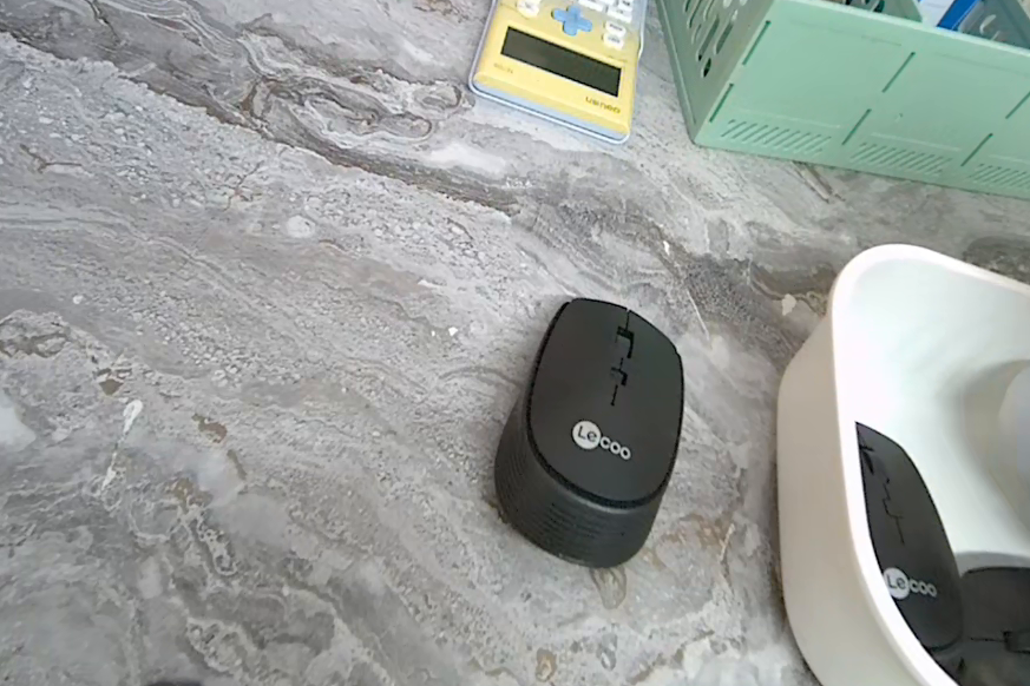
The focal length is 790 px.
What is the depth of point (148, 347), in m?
0.26
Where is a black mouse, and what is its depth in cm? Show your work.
Position in the image: (912, 548)
Endpoints: (879, 433), (941, 653)
Apparent size = √((941 − 879)² + (653 − 433)²) = 229 px
True size ≈ 7.4 cm
Depth = focal length × true size / apparent size = 790 × 7.4 / 229 = 25.5 cm
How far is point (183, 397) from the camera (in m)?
0.25
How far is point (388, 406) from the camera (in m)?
0.27
